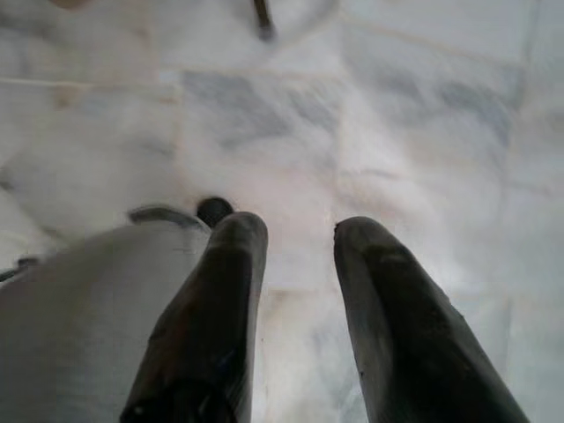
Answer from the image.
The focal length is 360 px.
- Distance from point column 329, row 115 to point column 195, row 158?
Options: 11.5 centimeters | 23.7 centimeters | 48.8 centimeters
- 23.7 centimeters
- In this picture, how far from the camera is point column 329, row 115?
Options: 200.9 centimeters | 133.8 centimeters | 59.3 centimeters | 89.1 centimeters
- 59.3 centimeters
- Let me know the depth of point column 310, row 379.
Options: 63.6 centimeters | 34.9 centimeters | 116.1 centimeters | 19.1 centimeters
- 63.6 centimeters
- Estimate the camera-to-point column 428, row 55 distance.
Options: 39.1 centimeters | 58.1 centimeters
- 58.1 centimeters
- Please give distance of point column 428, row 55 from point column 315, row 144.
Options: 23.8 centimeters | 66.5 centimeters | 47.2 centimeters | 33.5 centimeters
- 23.8 centimeters
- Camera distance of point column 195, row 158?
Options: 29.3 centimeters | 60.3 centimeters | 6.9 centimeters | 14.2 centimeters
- 60.3 centimeters
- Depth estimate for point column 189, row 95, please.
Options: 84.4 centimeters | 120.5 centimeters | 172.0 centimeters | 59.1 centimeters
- 59.1 centimeters
